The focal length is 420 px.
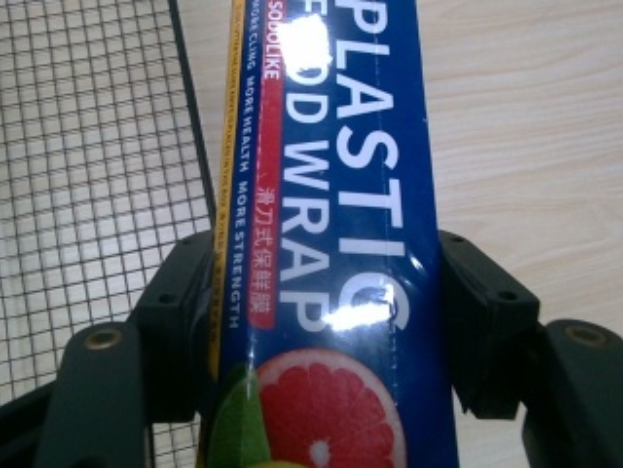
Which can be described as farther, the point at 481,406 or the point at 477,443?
the point at 477,443

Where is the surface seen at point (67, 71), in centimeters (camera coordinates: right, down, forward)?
(-17.3, -11.5, 28.5)

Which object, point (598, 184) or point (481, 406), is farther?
point (598, 184)

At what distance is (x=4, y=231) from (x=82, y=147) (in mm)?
75

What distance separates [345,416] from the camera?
0.073 m

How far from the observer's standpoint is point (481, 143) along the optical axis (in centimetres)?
31.6

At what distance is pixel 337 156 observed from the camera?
0.294 ft

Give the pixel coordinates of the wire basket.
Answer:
[49,176]

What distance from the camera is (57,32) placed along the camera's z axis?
0.945ft

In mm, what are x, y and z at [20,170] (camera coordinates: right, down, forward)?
(-197, -43, 270)

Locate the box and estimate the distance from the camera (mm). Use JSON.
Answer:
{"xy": [333, 242], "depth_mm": 82}

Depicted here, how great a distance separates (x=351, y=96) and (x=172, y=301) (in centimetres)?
5.9

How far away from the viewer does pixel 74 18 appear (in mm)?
291

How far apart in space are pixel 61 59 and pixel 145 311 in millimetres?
298

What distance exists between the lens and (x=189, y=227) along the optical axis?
28.1 centimetres

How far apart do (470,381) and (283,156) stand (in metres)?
0.055

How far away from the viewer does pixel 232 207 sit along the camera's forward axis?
0.085 metres

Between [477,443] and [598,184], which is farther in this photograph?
[598,184]

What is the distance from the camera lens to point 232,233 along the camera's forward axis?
8.3 centimetres
